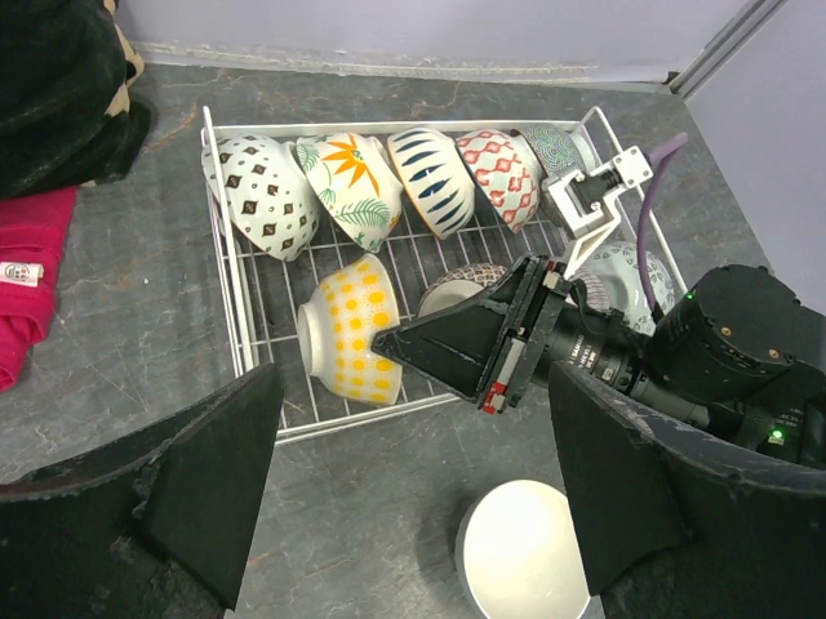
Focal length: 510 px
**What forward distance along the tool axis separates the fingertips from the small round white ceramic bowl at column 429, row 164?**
About 30 cm

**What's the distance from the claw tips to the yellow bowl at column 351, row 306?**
About 21 cm

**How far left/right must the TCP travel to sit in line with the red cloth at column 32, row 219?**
Left 33 cm

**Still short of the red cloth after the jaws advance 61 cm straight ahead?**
No

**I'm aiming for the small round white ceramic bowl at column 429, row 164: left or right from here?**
Right

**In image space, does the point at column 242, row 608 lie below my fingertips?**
Yes

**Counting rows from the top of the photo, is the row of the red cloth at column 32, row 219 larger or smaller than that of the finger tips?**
Smaller

